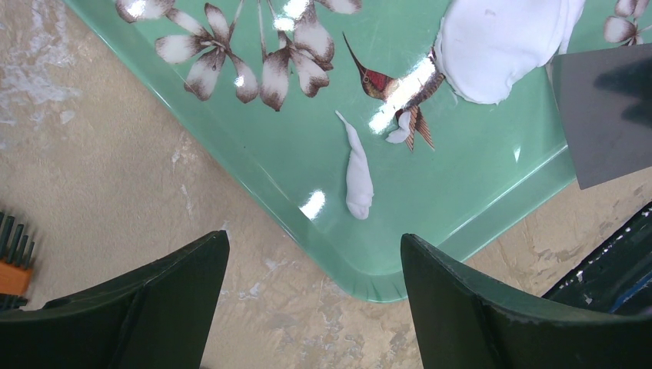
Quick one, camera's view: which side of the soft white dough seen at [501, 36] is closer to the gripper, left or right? left
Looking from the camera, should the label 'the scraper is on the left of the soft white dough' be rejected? yes
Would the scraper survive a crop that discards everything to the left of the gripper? yes
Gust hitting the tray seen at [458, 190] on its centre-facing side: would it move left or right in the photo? right
